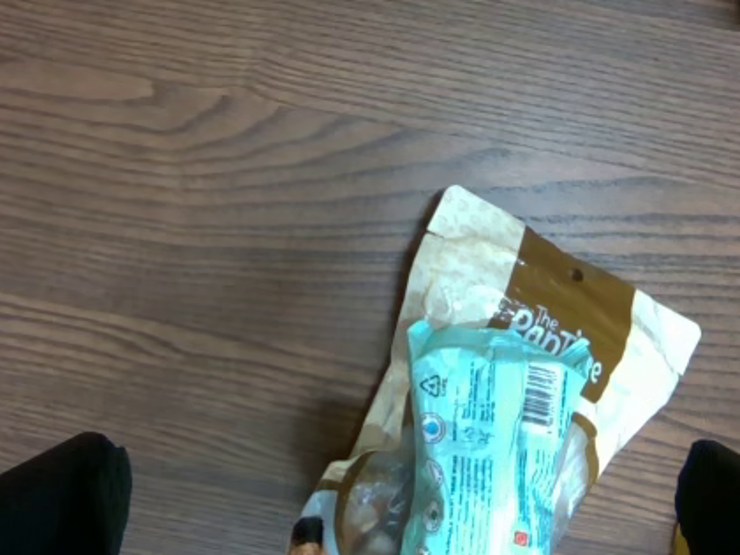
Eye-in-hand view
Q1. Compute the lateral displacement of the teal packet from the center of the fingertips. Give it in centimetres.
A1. right 4.4

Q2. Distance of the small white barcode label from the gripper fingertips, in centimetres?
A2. 16.2

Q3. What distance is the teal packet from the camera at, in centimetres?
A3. 24.3

